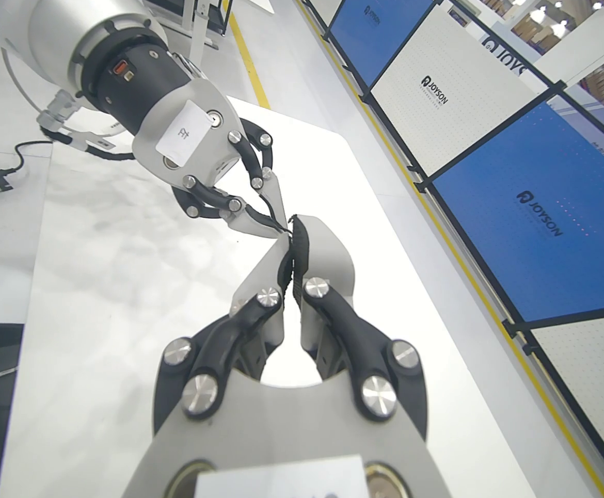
What distance separates the surface at [451, 14] from the surface at [38, 477] in feet? 10.7 feet.
What's the depth to the surface at [313, 113] in feet? 6.3 feet.
Quick one: depth of the surface at [38, 477] in feet? 0.5 feet.
